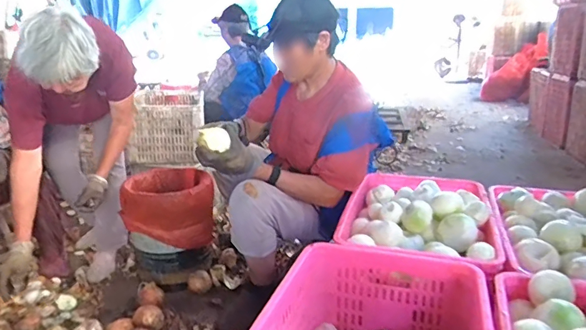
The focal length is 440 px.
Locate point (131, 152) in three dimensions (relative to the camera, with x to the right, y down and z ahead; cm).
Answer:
(-74.4, -5.6, 200.6)

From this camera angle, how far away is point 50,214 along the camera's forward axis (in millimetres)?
1525

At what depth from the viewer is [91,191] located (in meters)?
1.456

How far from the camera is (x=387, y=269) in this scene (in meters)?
0.936

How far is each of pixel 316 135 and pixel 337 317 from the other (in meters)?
0.549

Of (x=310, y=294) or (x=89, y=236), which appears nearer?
(x=310, y=294)

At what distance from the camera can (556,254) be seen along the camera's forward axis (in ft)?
2.957

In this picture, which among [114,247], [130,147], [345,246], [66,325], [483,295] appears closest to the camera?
[483,295]

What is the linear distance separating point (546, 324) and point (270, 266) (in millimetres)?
745

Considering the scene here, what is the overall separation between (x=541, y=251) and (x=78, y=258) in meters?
1.652

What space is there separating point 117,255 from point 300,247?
28.08 inches

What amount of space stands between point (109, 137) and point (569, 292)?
57.04 inches

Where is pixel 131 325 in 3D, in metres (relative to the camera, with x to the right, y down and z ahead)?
(-0.462, 0.460, 1.246)

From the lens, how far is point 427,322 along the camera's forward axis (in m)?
0.930

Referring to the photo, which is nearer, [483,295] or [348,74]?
[483,295]

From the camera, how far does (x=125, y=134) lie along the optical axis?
1.572m

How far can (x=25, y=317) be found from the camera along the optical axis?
1.308 metres

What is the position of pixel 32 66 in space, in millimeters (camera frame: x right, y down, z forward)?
(-668, -252, 1114)

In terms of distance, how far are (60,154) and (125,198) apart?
467 mm

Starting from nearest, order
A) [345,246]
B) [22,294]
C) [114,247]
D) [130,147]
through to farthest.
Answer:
[345,246] → [22,294] → [114,247] → [130,147]

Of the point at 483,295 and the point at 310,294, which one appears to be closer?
the point at 483,295

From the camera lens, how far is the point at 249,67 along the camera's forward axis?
2741mm

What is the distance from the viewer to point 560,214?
1070 millimetres
